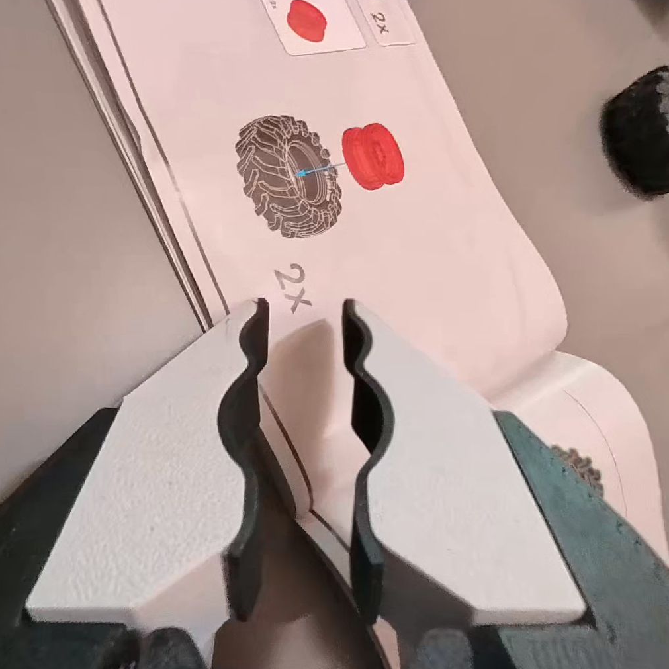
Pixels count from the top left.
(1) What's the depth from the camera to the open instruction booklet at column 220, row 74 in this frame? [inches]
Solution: 6.5
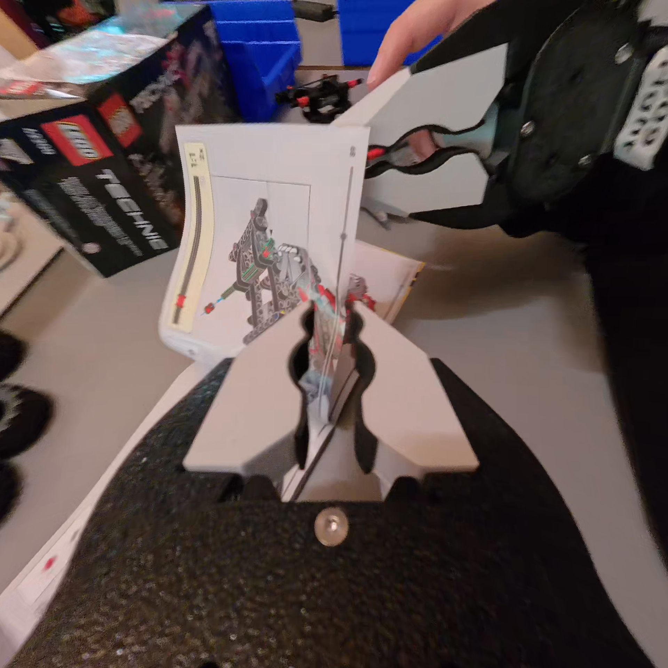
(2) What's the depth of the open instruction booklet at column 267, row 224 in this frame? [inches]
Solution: 6.1
